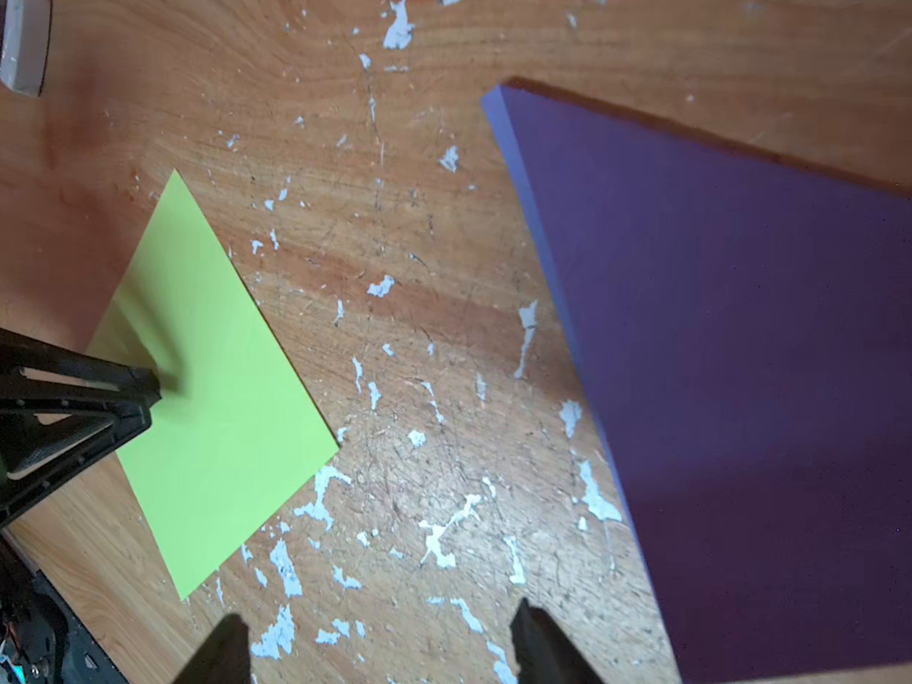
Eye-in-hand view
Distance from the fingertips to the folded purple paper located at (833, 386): 108 mm.
